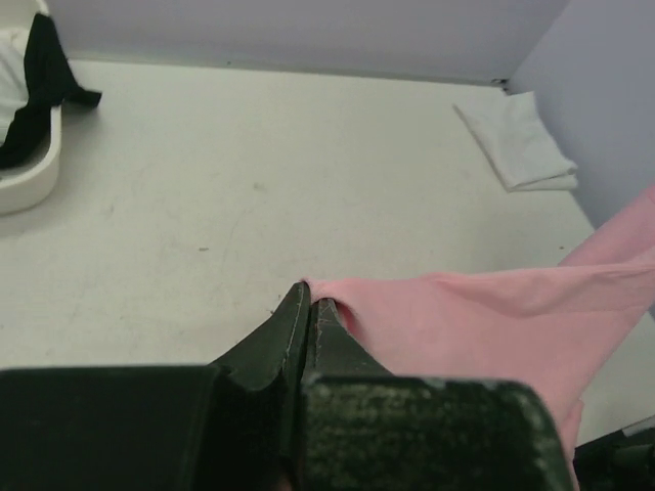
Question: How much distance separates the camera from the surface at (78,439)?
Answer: 0.030m

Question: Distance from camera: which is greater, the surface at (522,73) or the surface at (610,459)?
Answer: The surface at (522,73)

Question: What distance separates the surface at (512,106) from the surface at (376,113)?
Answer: 0.332m

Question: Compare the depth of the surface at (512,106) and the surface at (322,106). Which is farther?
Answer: The surface at (512,106)

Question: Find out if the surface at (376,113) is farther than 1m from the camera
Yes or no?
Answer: No

